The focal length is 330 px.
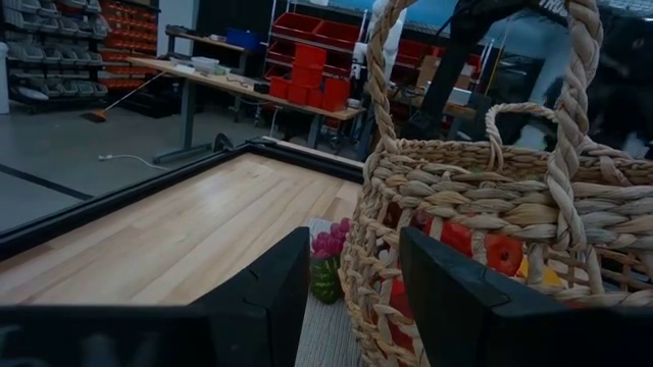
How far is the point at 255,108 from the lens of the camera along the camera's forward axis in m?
4.308

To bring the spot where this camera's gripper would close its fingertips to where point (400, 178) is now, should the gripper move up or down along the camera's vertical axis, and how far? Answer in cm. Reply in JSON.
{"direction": "up", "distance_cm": 2.4}

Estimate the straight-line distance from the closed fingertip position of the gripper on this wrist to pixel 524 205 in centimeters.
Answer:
10.2

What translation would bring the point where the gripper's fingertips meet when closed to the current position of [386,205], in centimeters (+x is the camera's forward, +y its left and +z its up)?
(11.0, -2.8, 0.7)

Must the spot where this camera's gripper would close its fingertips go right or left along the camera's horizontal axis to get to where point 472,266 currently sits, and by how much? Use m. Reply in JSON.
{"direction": "right", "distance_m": 0.023}

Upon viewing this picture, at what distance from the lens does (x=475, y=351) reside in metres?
0.063

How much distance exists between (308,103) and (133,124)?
239.9cm

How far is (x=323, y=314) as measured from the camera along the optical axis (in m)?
0.345

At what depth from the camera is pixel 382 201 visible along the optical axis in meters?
0.226

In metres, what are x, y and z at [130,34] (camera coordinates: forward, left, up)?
(4.182, 2.548, 1.955)

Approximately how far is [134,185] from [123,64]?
180.16 inches

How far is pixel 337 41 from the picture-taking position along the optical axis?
360.6 centimetres

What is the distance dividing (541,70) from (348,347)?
5023 millimetres

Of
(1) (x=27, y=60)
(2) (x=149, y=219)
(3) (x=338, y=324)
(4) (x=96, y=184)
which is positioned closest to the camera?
(3) (x=338, y=324)

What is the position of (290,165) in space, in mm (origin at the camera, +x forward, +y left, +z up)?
(782, 92, 50)

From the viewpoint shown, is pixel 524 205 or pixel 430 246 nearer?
pixel 430 246

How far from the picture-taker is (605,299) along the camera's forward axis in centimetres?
14.1

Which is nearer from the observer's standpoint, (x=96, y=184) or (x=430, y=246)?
(x=430, y=246)

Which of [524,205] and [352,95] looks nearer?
[524,205]

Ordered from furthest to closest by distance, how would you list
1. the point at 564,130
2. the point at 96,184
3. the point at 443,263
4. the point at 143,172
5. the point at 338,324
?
the point at 143,172 → the point at 96,184 → the point at 338,324 → the point at 564,130 → the point at 443,263

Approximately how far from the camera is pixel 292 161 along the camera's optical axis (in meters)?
0.797

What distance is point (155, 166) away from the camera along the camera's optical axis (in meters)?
2.718

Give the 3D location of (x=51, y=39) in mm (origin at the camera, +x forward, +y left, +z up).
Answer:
(3502, 2975, 1582)

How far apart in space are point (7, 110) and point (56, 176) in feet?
5.892

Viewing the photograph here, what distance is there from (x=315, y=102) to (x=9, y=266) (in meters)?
2.095

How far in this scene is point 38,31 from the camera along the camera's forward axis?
10.948 feet

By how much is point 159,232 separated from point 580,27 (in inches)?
17.64
